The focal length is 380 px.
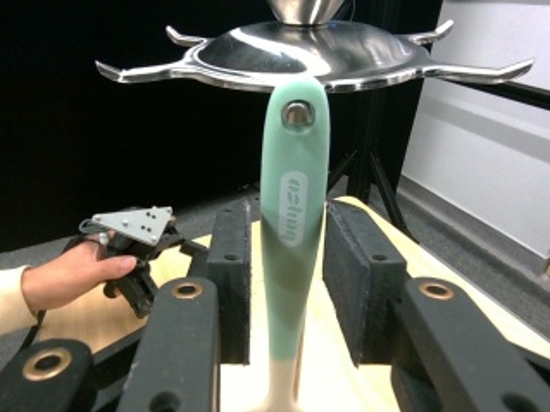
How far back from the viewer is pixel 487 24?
1381mm

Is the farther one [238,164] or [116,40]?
[238,164]

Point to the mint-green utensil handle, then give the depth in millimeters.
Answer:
(292, 214), 106 millimeters

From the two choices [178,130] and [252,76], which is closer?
[252,76]

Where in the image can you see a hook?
(297, 112)

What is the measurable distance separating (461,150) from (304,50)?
1.713 meters

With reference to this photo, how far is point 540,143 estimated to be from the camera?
134.9 centimetres

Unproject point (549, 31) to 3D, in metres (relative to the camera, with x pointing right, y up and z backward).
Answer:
(0.871, 0.555, -1.230)

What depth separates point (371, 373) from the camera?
45.6 cm

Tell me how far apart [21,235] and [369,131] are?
4.748ft

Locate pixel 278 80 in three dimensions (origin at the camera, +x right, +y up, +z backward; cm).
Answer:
(0.1, 3.1, -9.3)

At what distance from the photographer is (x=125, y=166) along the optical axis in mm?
1451

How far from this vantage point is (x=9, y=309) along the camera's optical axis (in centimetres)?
40.8

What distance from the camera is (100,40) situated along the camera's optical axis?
120.2 cm

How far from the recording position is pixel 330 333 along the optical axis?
502 millimetres

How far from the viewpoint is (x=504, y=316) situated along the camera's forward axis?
0.531 metres

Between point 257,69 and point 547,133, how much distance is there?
156.1 cm

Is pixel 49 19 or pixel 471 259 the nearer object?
pixel 49 19

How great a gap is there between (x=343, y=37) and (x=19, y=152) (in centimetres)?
144.4
